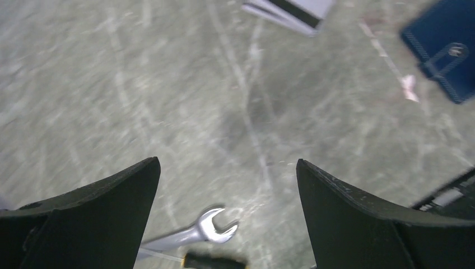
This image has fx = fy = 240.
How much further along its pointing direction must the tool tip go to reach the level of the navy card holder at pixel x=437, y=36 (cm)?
About 16.1 centimeters.
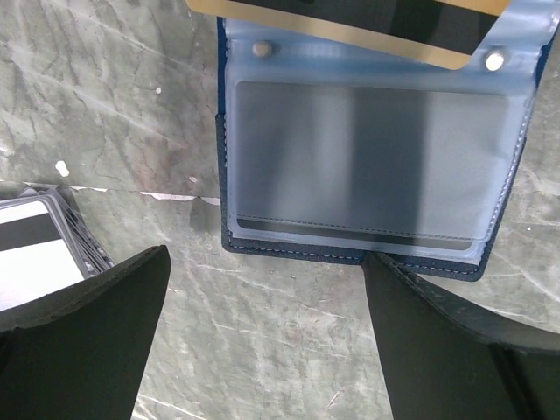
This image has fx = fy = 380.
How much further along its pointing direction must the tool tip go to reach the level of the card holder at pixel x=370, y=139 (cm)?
About 1.6 centimeters.
